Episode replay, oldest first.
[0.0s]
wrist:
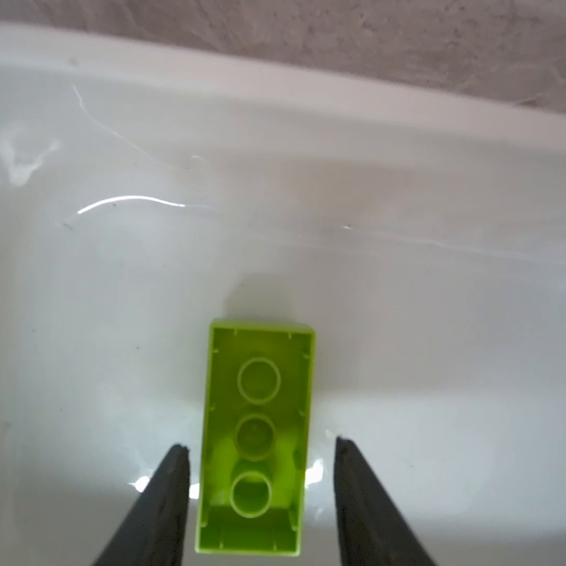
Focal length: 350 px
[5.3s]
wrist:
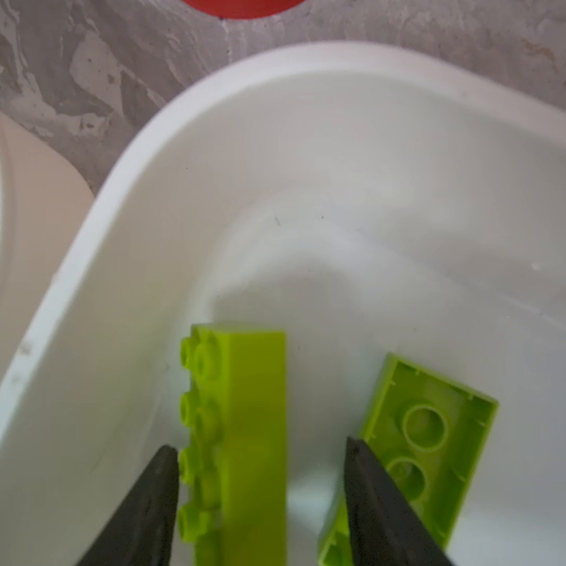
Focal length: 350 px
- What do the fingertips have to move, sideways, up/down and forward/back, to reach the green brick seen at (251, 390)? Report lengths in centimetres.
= 0.4 left, 1.4 up and 1.1 forward
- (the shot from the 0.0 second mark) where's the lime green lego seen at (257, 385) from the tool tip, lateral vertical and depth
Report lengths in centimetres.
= 0.2 left, 1.2 up and 1.5 forward
